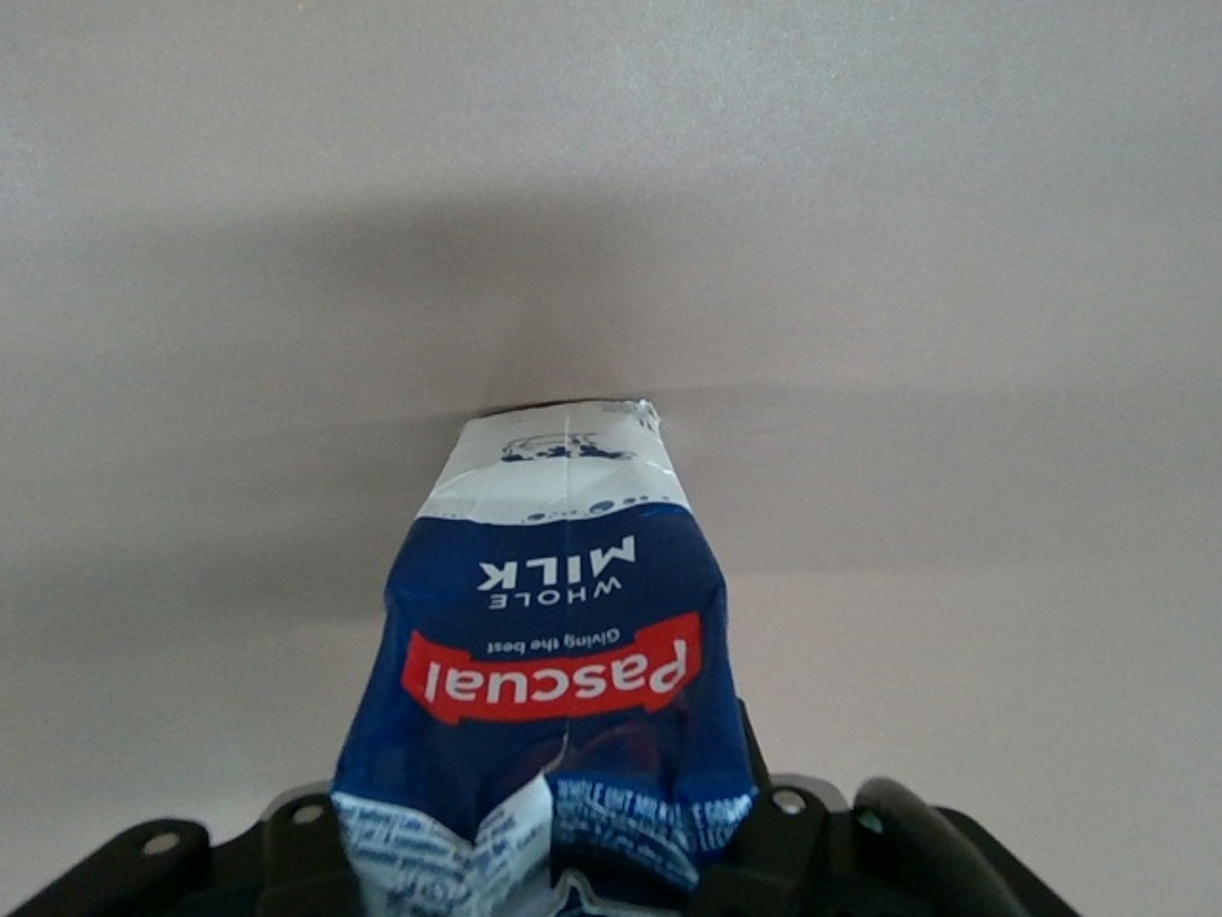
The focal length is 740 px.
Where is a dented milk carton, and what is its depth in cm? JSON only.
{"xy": [548, 721], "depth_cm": 11.5}
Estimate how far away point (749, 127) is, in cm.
24.2
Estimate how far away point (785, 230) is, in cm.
25.5
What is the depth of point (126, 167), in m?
0.24
